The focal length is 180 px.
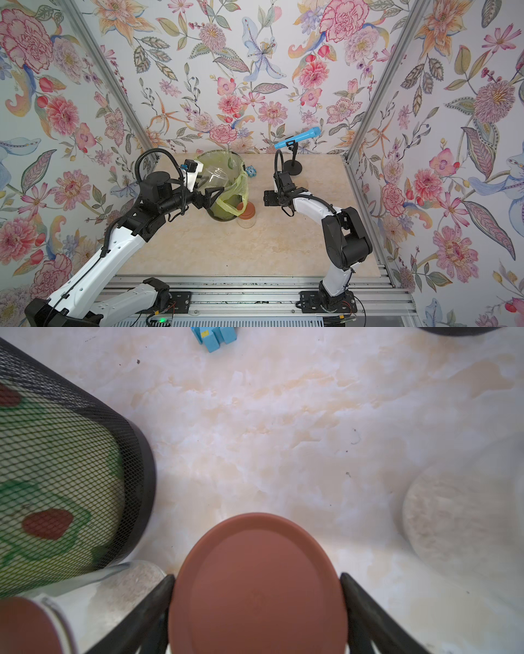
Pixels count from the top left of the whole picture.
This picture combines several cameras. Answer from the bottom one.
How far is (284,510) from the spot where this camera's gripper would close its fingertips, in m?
0.08

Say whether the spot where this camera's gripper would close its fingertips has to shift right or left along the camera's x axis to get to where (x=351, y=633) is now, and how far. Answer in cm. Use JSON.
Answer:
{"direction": "right", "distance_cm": 4.3}

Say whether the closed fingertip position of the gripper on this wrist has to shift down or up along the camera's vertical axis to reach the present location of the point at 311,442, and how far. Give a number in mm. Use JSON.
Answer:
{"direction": "up", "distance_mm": 88}

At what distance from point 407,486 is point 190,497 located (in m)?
0.20

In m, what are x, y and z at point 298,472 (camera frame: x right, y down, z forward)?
(0.040, -0.010, 0.172)

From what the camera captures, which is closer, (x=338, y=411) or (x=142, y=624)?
(x=142, y=624)

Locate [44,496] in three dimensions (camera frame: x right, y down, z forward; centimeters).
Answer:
(-14.3, 0.8, 12.3)

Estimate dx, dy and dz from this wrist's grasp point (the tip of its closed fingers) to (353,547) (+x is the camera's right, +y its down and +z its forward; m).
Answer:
(0.082, -0.001, 0.060)

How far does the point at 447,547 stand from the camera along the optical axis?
0.13 m

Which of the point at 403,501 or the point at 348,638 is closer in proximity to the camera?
the point at 348,638

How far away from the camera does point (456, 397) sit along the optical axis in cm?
15.3

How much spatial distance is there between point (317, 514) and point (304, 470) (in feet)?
0.13

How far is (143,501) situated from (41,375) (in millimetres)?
116

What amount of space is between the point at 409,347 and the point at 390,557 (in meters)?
0.17

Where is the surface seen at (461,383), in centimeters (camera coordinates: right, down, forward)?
(17.4, -7.9, 15.4)

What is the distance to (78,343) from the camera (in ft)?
0.88

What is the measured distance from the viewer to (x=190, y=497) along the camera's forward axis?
0.20 m

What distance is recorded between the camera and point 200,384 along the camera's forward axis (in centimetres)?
21.1

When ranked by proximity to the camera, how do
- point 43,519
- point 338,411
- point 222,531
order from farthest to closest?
point 338,411 > point 43,519 > point 222,531

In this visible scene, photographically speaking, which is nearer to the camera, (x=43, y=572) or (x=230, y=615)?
(x=230, y=615)

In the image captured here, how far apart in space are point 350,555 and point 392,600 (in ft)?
0.14

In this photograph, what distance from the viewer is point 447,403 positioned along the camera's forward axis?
0.15 meters

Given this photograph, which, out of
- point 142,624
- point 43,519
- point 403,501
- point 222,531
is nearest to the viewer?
point 142,624

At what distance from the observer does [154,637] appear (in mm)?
79

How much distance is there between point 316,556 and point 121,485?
0.20 metres

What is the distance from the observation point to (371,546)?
0.501 feet

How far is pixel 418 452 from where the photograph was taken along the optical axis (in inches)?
6.07
